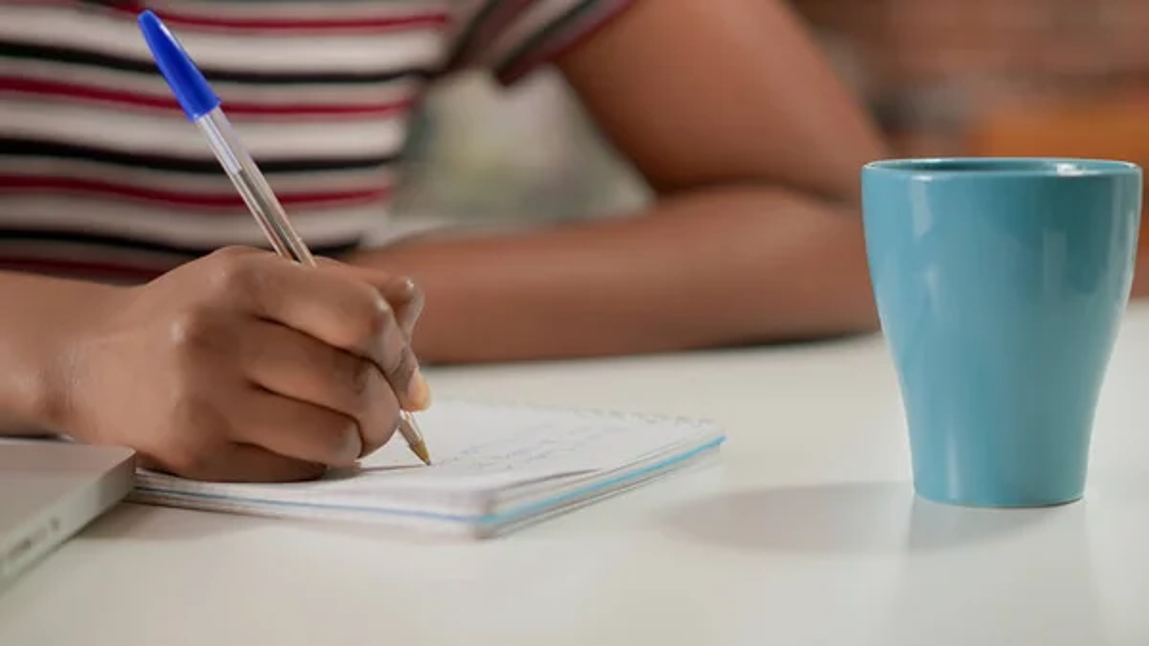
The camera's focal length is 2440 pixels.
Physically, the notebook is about 17 cm in length.
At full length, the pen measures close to 15 cm.
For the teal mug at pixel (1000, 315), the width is 9 cm.
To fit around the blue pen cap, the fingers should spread 1 cm.
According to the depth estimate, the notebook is 69 cm from the camera.
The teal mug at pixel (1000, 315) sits 65 cm from the camera.
